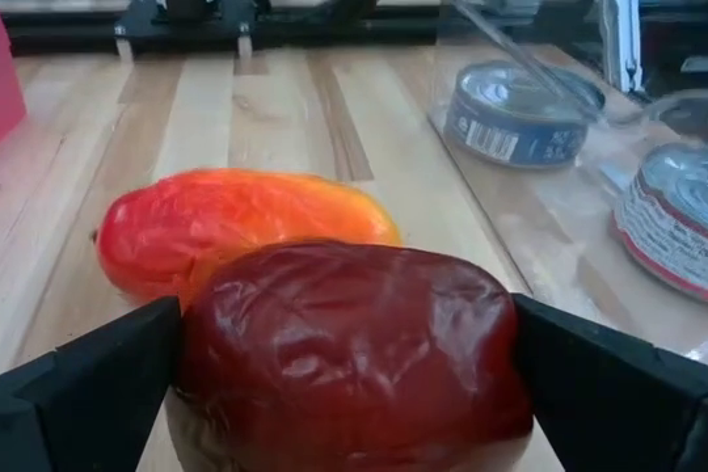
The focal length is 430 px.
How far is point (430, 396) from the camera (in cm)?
7.8
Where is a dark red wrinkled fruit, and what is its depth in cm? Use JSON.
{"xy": [357, 348], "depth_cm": 8.0}
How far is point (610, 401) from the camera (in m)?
0.072
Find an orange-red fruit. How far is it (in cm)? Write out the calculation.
Location: (237, 224)
Opposite edges: (98, 260), (358, 190)
Size in pixels = √((358 - 98)² + (260 - 190)²) = 269 px
True size ≈ 9.9 cm
Distance from the camera = focal length · true size / size in pixels = 430 · 9.9 / 269 = 15.8 cm
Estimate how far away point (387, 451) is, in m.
0.075
